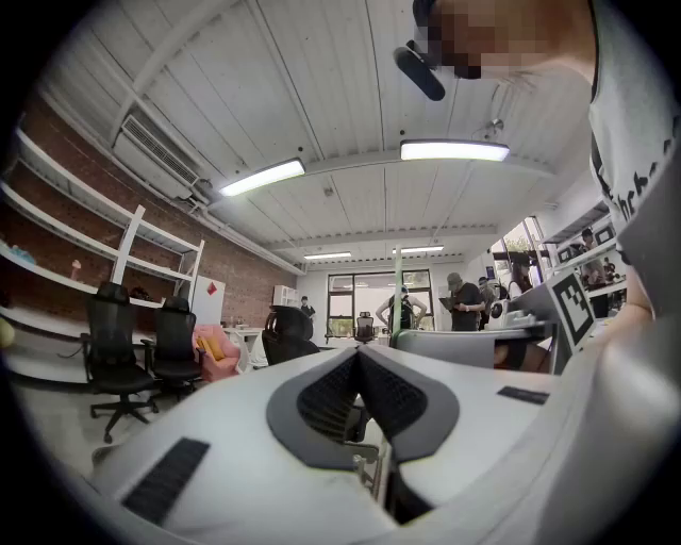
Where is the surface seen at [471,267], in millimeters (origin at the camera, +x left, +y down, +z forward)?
(-3142, -41, 3481)

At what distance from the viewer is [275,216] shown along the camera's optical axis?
2539 mm

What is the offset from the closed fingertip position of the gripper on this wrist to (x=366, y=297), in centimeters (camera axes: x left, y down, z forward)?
(-46.6, 67.9, 397.4)

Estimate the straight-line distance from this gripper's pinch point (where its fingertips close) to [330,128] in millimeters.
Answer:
1711

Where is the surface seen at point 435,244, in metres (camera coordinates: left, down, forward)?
(-1.922, -0.552, 3.246)

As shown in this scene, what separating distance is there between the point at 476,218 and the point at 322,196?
263.1 cm

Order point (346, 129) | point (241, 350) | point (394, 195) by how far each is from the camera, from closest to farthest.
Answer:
point (346, 129) → point (241, 350) → point (394, 195)

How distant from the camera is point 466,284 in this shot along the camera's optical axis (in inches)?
56.97

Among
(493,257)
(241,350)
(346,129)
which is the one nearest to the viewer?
(346,129)

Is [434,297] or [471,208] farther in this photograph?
[434,297]

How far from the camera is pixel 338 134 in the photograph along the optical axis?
4.046 feet

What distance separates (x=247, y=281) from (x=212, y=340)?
1.67 m

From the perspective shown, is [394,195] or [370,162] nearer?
[370,162]

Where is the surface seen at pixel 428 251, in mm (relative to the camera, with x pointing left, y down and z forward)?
(-1969, -434, 3690)

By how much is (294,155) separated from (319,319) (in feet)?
11.54

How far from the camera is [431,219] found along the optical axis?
252.8 cm

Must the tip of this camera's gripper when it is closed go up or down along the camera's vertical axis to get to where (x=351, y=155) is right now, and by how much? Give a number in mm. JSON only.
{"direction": "up", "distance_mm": 1209}

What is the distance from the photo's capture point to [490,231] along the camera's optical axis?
2.45m

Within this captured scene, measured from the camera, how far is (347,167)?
1421mm

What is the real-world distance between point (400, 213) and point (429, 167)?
0.93 meters

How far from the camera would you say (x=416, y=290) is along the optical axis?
3830mm

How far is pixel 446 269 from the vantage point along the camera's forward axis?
3740mm

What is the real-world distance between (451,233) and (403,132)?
212.2cm

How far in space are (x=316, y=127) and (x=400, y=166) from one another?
3.225ft

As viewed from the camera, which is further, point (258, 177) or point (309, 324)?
point (258, 177)

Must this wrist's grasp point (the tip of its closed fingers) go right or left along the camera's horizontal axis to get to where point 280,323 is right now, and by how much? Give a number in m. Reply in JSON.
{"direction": "left", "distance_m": 0.291}

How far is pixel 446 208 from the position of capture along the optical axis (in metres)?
2.18
